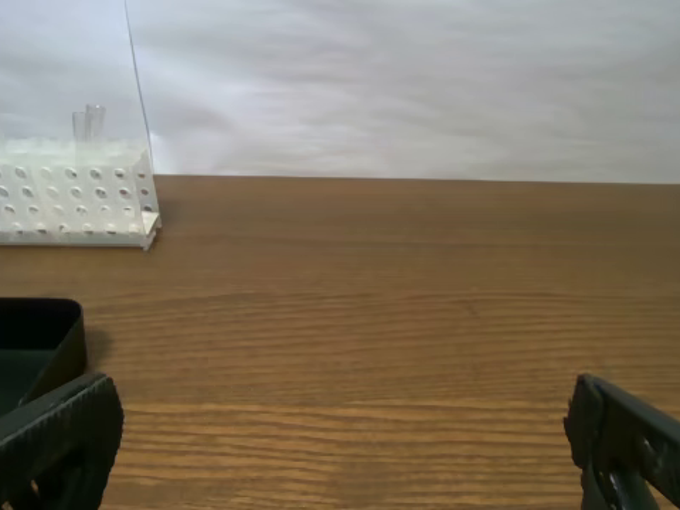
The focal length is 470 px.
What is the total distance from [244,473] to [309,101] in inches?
17.58

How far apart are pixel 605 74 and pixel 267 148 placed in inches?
17.09

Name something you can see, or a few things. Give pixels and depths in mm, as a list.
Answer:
- white wall (458, 85): 572 mm
- rack (48, 200): 434 mm

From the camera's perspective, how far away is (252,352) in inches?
13.70

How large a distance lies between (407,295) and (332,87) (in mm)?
295

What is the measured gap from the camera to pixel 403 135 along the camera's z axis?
0.61m

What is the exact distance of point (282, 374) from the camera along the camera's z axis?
12.98 inches

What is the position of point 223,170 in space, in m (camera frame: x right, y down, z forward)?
(-0.156, -0.113, 0.623)

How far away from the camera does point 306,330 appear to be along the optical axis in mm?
370

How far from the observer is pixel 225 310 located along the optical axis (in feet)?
1.27

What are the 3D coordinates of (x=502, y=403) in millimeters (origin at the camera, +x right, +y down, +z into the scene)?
(111, 102, 316)

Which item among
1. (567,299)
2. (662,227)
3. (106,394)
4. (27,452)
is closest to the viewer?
(27,452)

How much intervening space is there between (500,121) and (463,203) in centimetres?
12.2

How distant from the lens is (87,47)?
53.6cm

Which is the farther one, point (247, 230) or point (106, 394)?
point (247, 230)

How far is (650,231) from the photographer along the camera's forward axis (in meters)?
0.54

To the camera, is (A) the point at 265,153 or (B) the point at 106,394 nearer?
(B) the point at 106,394

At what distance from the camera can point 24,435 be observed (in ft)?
0.24
